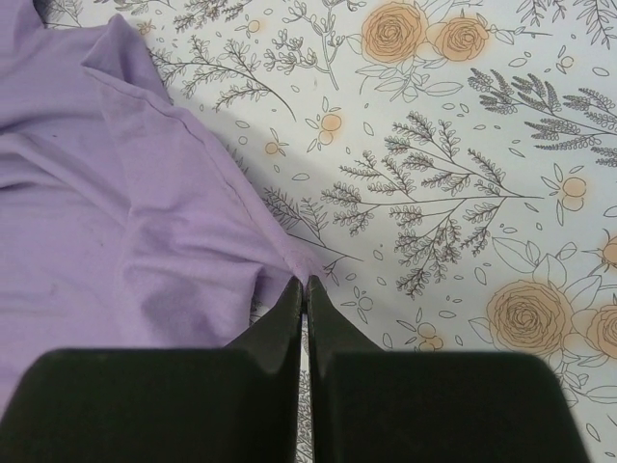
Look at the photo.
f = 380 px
> I wonder if the spot at (531, 218) is further away from the camera than the spot at (303, 211). Yes or no?
no
> How far is the spot at (463, 227) from the spot at (472, 288) (millimetres)? Answer in a sentence.
The real-world distance between the spot at (463, 227) and the spot at (472, 288) is approximately 34mm.
> Which is closer: the spot at (124, 94), the spot at (463, 227)? Answer in a sentence.
Looking at the spot at (124, 94) and the spot at (463, 227), what sits nearer the lens is the spot at (463, 227).
> Is the spot at (356, 48) farther from the camera than the spot at (472, 288), or is it the other way around? Answer in a sentence.
Between the spot at (472, 288) and the spot at (356, 48), the one that lies farther from the camera is the spot at (356, 48).
> How far apart are the spot at (124, 94) and the spot at (356, 48) in real space, point to point (millimetres)? Answer in a sentence.
The straight-line distance between the spot at (124, 94) and the spot at (356, 48) is 162mm.
> distance camera the spot at (523, 198)
(in millimetres) Answer in a sentence.
Looking through the camera, the spot at (523, 198) is about 200mm away.
